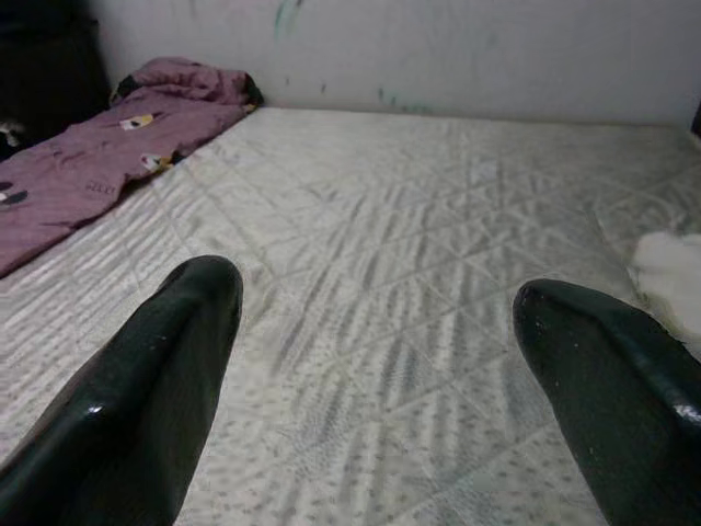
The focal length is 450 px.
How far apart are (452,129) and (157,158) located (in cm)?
76.5

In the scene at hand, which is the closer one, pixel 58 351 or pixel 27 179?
pixel 58 351

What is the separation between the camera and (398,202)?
2.913ft

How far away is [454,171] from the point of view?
3.270 ft

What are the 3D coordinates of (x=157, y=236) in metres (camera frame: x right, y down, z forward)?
(-0.359, -0.050, 0.817)

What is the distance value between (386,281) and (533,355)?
0.589 metres

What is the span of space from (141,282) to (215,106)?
2.603ft

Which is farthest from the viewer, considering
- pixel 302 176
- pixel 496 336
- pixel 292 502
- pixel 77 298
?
pixel 302 176

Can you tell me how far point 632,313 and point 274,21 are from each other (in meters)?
1.452

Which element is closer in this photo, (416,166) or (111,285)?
(111,285)

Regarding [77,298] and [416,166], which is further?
[416,166]

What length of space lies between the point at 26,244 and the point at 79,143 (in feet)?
1.567

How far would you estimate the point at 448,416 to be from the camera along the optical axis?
0.486 meters

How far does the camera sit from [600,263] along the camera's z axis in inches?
27.92

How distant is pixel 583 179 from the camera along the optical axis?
949mm

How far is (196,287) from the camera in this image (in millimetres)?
82

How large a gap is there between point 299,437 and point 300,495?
0.062 meters

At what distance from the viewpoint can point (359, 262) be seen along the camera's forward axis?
72.4 cm

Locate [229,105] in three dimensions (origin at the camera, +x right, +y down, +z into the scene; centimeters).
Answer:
(-36.7, -47.1, 132.6)

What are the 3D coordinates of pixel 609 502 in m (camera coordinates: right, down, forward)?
(0.041, 0.038, 0.071)

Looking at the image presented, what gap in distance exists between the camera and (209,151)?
1142 millimetres

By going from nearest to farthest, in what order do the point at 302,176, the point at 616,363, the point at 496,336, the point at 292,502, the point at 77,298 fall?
the point at 616,363 < the point at 292,502 < the point at 496,336 < the point at 77,298 < the point at 302,176

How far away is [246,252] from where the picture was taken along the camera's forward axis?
0.760 m
